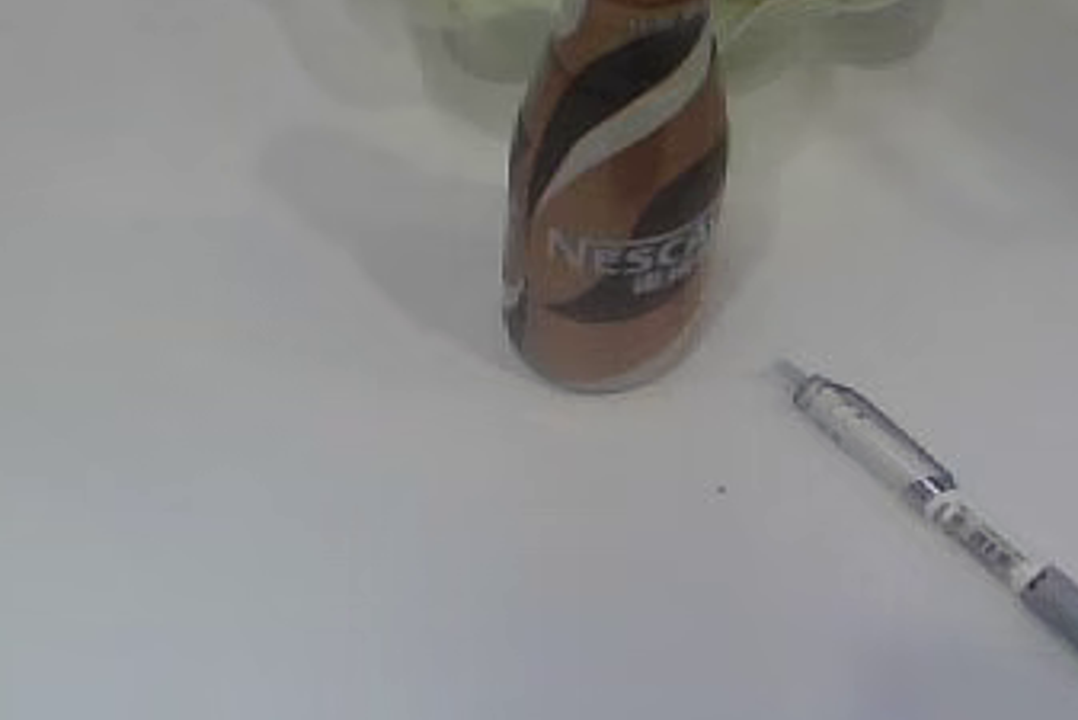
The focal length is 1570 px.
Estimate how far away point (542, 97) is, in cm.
38.7
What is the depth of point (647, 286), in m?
0.418
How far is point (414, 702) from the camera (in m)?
0.416
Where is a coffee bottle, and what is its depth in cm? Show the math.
Position in the image: (622, 120)
Edges: (521, 122), (725, 131)
Size in the image = sqrt((725 - 521)**2 + (131 - 122)**2) = 204 px
True size ~ 5.0 cm
Depth = focal length * true size / size in the image = 1570 * 5.0 / 204 = 38.5 cm
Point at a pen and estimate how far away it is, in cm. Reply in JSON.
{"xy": [842, 411], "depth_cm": 44.2}
